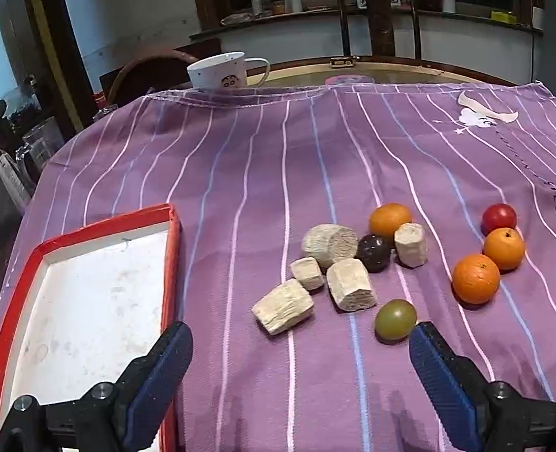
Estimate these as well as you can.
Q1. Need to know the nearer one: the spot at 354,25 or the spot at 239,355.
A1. That would be the spot at 239,355.

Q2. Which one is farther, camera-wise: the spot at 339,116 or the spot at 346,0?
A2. I think the spot at 346,0.

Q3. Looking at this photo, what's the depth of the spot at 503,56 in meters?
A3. The spot at 503,56 sits about 1.182 m away.

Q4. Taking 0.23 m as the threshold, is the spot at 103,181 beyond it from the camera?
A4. yes

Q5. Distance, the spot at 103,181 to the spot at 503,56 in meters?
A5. Straight line: 1.871 m.

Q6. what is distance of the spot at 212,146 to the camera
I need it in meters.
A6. That's 0.431 m.

